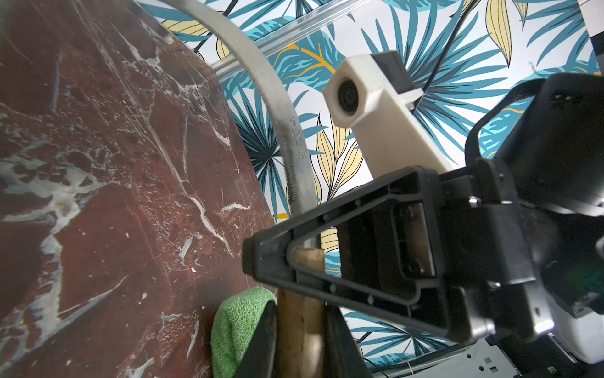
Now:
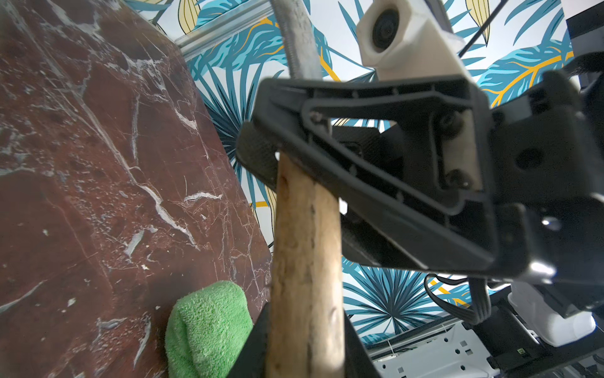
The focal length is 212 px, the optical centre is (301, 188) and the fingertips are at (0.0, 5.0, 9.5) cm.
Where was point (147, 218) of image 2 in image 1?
[194, 226]
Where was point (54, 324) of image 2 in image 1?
[134, 313]
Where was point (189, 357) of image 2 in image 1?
[232, 354]
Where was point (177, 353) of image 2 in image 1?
[222, 350]
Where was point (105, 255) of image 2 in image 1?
[166, 257]
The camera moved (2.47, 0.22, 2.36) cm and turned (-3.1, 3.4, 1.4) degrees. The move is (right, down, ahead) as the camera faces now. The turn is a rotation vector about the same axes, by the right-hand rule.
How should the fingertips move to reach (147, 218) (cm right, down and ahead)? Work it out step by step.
Match in image 1: (194, 226)
Lens distortion: small
Corrected for the turn = (194, 226) rotated by (3.1, -3.4, -1.4) degrees = (180, 218)
Shift in x = 180 - 147 = 33 px
Pixels from centre = 180 - 301 = -121 px
Depth = (focal length * move right - pixels from centre * move ahead) / shift = (212 * 2.47 - (-121) * 2.36) / 33 = (523.64 - (-285.56)) / 33 = 809.2 / 33 = 24.5 cm
Right of the camera ≈ -17.9 cm
Down from the camera ≈ 3.2 cm
Offset = (right, down, depth) - fingertips = (-17.9, 3.2, 24.5) - (0.0, 5.0, 9.5) = (-17.9, -1.8, 15.0) cm
If I closed now, would that point be between the fingertips? no
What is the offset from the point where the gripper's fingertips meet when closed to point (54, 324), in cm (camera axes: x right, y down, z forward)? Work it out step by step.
Match in image 1: (134, 313)
Lens distortion: small
Corrected for the turn = (134, 313) rotated by (3.1, -3.4, -1.4) degrees = (121, 308)
Shift in x = 121 - 54 = 67 px
Pixels from centre = 121 - 301 = -180 px
Depth = (focal length * move right - pixels from centre * move ahead) / shift = (212 * 2.47 - (-180) * 2.36) / 67 = (523.64 - (-424.8)) / 67 = 948.44 / 67 = 14.2 cm
Right of the camera ≈ -16.6 cm
Down from the camera ≈ 8.6 cm
Offset = (right, down, depth) - fingertips = (-16.6, 8.6, 14.2) - (0.0, 5.0, 9.5) = (-16.6, 3.6, 4.7) cm
If I closed now, would that point be between the fingertips? no
